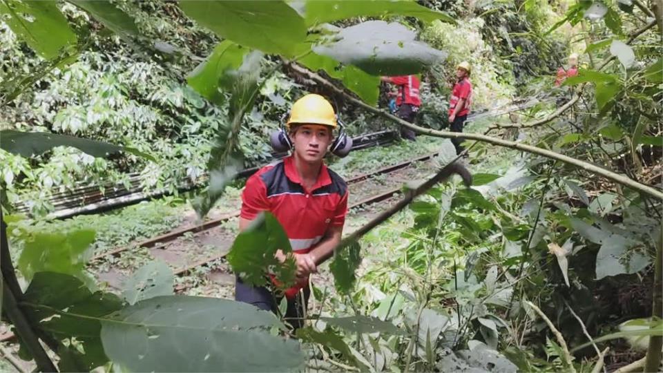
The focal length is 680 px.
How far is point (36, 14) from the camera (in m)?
1.266
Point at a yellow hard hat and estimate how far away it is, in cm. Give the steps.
Pixel: (313, 111)
Edge pixels: (291, 110), (335, 115)
Apparent size = √((335 − 291)² + (115 − 110)²) = 44 px
True size ≈ 18.0 cm
Depth = focal length × true size ÷ apparent size = 680 × 18.0 ÷ 44 = 278.2 cm
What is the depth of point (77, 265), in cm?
125.9
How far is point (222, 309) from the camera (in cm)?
111.1
